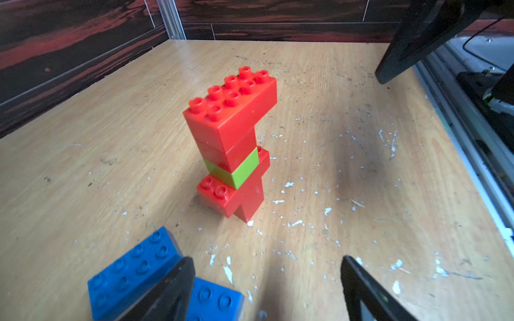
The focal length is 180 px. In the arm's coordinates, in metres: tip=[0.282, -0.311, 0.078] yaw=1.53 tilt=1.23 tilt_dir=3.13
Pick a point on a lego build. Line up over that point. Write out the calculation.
Lego build: at (233, 138)
Going straight down, the gripper lands at: (270, 292)
Gap right in the image: about -0.015 m
Gap up in the image: about 0.060 m
Image right, in the arm's axes = (cos(yaw), sin(yaw)) = (cos(1.53), sin(1.53)) = (0.041, 0.999)
Image up, in the arm's axes = (-sin(yaw), cos(yaw)) = (-0.999, 0.041)
Move = gap right * image right + gap up * image up = -0.015 * (0.041, 0.999) + 0.060 * (-0.999, 0.041) = (-0.061, -0.013) m
Target = tip + move = (0.282, -0.311) + (-0.061, -0.013) = (0.221, -0.324) m
Distance to move = sqrt((-0.061)^2 + (-0.013)^2) = 0.062 m
Already lined up (within 0.02 m)? 0.062 >= 0.02, so no
